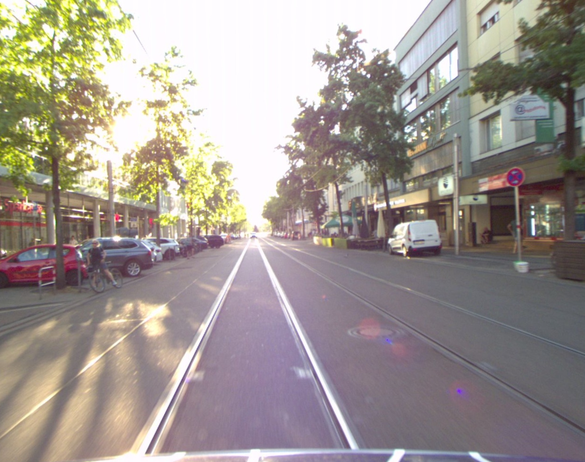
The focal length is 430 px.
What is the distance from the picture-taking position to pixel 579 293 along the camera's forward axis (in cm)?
1008

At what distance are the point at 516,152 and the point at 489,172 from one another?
281 cm

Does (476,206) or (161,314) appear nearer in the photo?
(161,314)

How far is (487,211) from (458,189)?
5.84 metres

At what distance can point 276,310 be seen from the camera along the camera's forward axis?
898 cm

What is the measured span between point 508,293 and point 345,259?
42.6ft

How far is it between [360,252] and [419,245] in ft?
24.1

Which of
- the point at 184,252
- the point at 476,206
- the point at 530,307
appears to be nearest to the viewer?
the point at 530,307

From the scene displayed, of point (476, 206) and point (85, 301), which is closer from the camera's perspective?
point (85, 301)

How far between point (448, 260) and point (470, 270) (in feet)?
13.5

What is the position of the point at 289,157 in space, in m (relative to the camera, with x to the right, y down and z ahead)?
(-0.76, -9.93, 58.22)

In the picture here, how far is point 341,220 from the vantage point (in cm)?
4214

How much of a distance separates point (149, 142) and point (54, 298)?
15.8 meters

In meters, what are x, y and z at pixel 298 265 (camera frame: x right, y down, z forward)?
(0.14, 1.64, 20.10)

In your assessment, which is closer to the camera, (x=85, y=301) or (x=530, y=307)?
(x=530, y=307)

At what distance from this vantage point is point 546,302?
9.18 metres

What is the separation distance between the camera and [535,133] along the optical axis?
2132cm

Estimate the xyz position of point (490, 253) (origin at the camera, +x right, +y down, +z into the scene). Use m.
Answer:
(9.33, 1.08, 21.47)

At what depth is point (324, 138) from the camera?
26551 millimetres

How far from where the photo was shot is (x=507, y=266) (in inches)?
641

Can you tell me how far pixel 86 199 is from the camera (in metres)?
25.2

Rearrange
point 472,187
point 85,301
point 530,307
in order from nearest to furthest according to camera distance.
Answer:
point 530,307
point 85,301
point 472,187

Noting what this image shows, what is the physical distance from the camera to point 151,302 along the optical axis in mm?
10879
